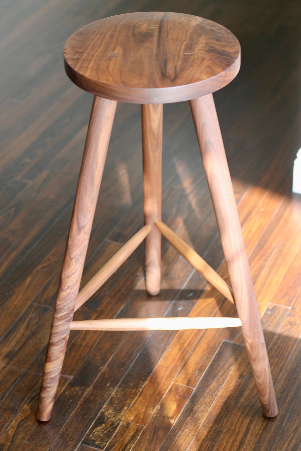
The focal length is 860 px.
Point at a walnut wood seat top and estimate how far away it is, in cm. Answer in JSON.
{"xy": [152, 57], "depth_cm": 160.3}
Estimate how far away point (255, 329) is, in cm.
178.1
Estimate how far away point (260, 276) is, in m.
2.246
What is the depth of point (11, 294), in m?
2.238
